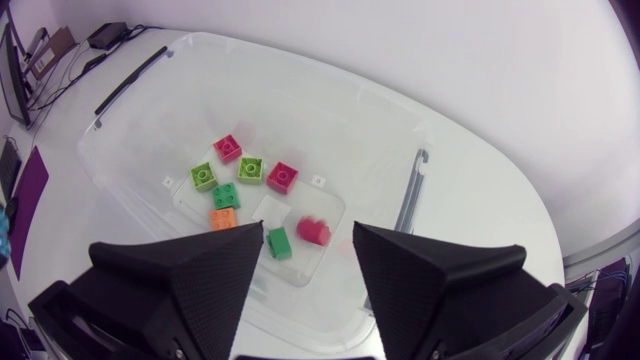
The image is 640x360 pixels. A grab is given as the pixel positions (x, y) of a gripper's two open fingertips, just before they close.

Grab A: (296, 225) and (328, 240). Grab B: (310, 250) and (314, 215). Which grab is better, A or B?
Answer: B

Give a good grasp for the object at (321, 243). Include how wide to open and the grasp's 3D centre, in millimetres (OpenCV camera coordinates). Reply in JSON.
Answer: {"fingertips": [[306, 249], [319, 216]], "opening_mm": 49, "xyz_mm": [2, 84, 288]}

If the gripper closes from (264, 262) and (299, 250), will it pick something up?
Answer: Yes

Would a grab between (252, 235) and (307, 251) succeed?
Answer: Yes

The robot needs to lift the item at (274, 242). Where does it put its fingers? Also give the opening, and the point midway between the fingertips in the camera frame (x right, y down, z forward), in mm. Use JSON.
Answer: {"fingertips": [[260, 250], [296, 242]], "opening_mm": 47, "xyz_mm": [-40, 99, 273]}

